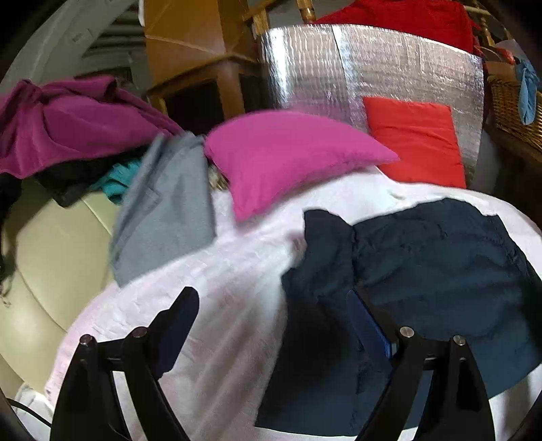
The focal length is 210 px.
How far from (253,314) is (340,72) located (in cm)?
90.3

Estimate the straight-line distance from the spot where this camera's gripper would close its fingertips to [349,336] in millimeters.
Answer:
107

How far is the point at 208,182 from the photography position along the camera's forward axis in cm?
49.4

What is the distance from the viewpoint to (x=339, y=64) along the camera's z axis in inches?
24.01

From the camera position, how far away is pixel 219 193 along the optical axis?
51.1 centimetres

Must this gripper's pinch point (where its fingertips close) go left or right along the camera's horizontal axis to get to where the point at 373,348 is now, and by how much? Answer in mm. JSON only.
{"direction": "right", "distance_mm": 45}

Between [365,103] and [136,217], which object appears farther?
[365,103]

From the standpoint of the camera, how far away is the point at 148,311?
0.988ft

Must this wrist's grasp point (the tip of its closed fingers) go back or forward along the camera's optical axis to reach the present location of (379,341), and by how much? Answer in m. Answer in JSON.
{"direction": "back", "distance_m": 0.063}

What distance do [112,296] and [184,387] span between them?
27.4 centimetres

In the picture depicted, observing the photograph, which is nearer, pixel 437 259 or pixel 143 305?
pixel 437 259

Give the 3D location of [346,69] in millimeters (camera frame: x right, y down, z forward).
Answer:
(312, -663, 616)

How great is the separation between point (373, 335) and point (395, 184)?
0.570 meters

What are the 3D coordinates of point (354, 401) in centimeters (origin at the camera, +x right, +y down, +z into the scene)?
(7.1, 14.1, 12.0)

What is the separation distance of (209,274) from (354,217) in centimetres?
31.9

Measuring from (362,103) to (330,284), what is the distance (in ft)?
2.686

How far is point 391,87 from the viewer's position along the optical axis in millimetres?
600

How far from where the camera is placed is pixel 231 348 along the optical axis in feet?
0.770

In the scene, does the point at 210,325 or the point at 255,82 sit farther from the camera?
the point at 255,82

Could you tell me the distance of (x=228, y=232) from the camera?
1.546 ft

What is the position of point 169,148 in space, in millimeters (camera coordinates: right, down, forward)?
(-285, -239, 513)

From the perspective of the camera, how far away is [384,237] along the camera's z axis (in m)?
0.264

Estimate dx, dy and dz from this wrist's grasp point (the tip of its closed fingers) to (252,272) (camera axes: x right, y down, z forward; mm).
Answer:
(-29, 32, 211)

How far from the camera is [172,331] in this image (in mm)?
75

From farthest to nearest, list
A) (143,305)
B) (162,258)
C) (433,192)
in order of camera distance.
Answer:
1. (433,192)
2. (162,258)
3. (143,305)

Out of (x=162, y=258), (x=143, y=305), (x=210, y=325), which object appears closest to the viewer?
(x=210, y=325)

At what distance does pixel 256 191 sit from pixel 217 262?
5.98 inches
